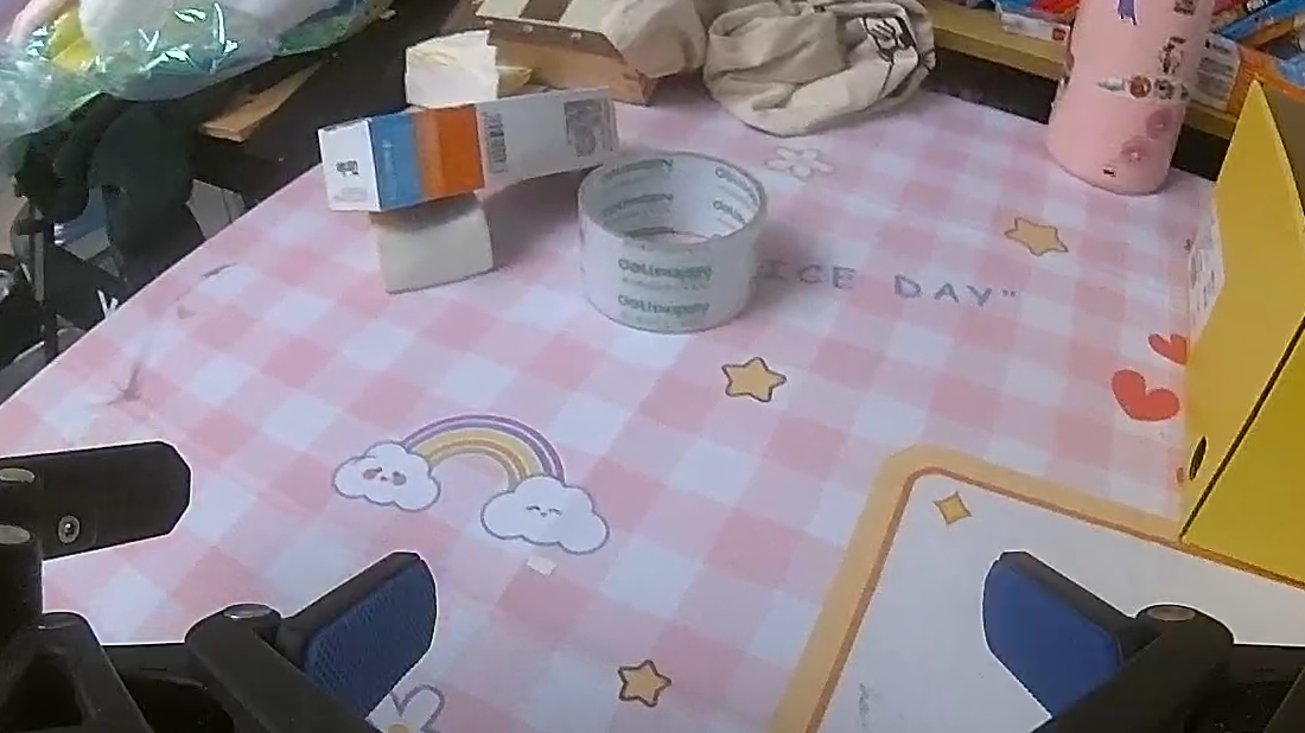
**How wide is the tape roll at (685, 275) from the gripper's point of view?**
Roughly 7.4 centimeters

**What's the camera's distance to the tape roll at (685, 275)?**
Roughly 36.2 centimeters

